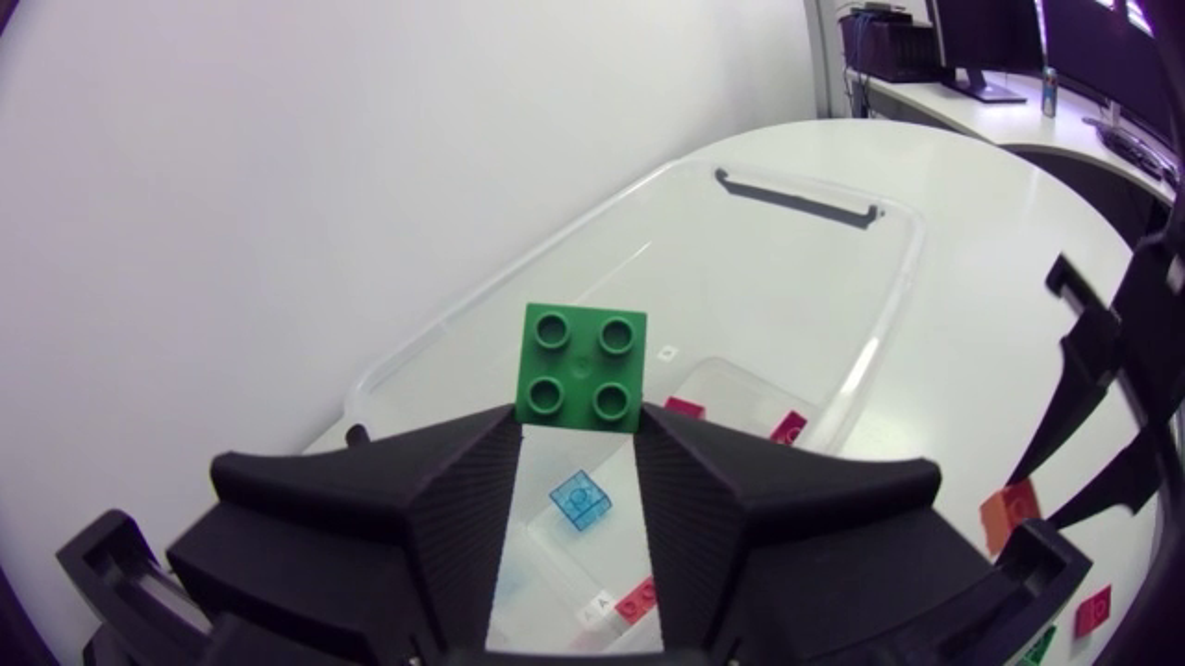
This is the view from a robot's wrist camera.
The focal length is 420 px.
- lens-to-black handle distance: 8.8 inches
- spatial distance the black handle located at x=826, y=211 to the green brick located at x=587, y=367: 8.1 inches
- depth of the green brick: 4.0 inches
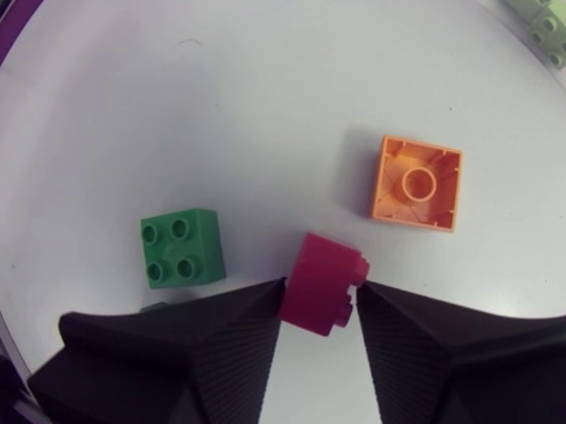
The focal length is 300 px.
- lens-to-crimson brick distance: 3.8 inches
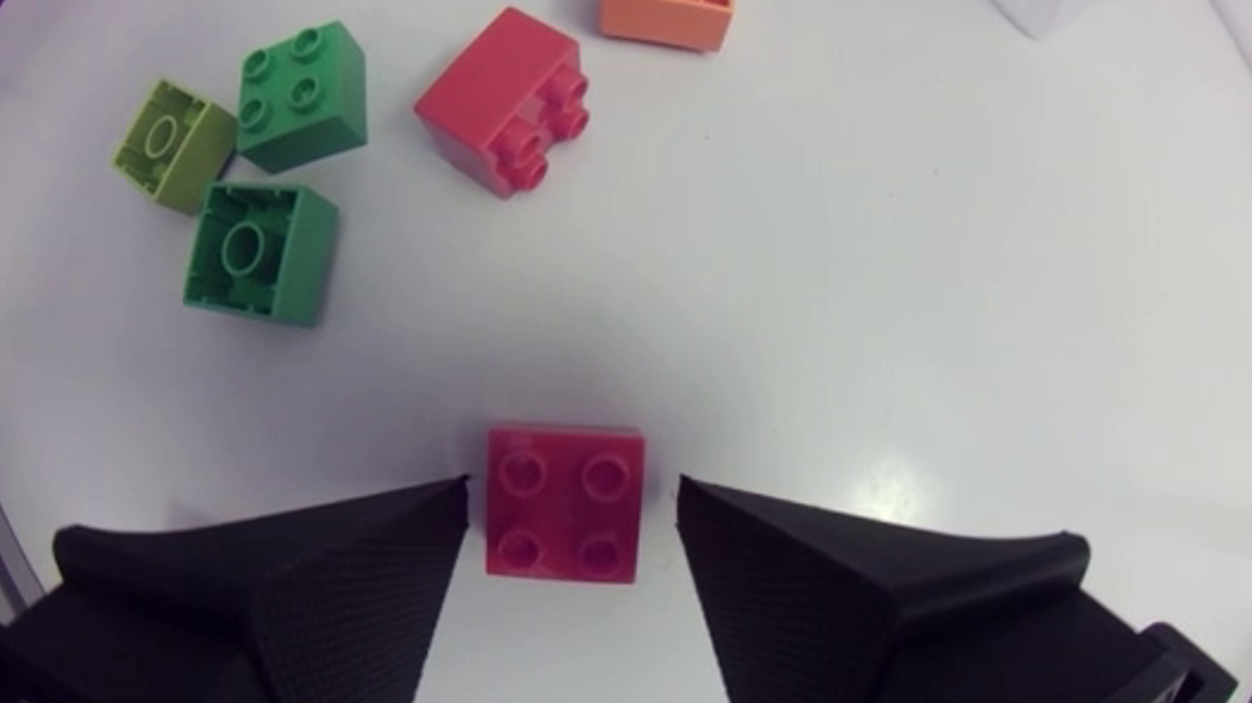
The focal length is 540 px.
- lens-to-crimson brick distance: 4.2 inches
